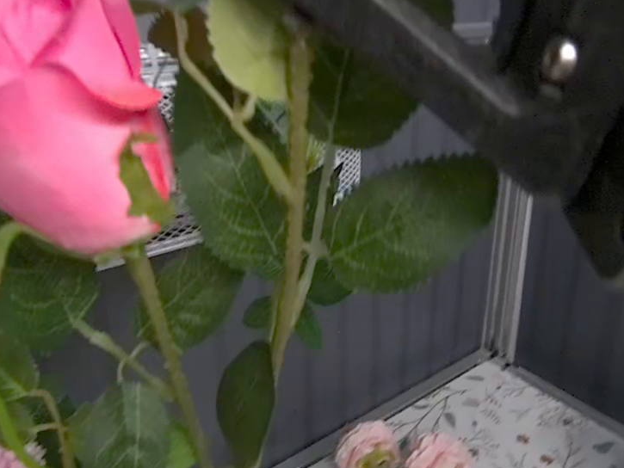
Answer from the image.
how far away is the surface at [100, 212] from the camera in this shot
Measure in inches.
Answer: 4.7 inches.
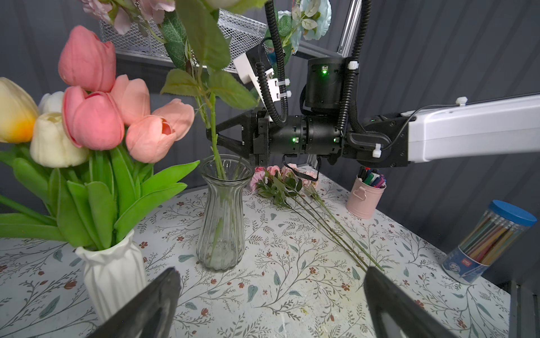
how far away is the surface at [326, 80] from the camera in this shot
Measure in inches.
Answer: 9.4 inches.
